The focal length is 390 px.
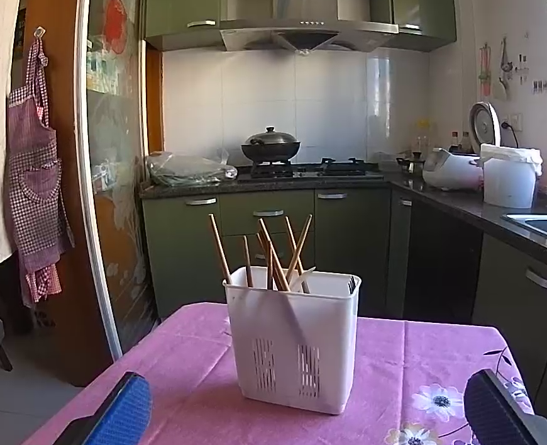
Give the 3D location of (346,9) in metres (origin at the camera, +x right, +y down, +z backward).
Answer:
(0.439, -1.388, -2.206)

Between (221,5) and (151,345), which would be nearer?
(151,345)

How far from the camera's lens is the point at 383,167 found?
2326mm

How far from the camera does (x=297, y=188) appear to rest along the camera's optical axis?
1903 millimetres

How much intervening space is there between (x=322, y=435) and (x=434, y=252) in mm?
1193

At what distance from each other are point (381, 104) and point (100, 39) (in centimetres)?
170.8

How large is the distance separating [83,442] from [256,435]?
35.6cm

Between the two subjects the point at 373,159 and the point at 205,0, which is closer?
the point at 205,0

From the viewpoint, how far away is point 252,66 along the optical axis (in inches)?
89.86

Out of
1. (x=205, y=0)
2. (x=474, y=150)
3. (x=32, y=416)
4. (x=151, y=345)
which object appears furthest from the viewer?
(x=205, y=0)

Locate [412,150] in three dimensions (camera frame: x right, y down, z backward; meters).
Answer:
(0.863, -0.470, -2.316)

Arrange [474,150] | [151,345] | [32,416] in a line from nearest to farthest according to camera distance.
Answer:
[151,345] → [32,416] → [474,150]

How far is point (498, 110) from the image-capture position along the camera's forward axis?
1696 mm

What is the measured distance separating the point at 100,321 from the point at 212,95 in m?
1.51

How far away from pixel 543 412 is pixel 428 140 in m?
1.91

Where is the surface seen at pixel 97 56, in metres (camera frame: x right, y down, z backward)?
(-0.730, -0.704, -1.389)

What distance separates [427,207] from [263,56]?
4.716 ft

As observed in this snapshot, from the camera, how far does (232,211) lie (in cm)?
191.7

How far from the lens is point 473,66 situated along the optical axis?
1.86 meters

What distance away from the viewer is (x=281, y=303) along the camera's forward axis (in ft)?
1.27

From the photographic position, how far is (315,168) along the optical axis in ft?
7.09

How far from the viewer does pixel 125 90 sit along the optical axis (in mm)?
1746

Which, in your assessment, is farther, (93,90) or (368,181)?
(368,181)
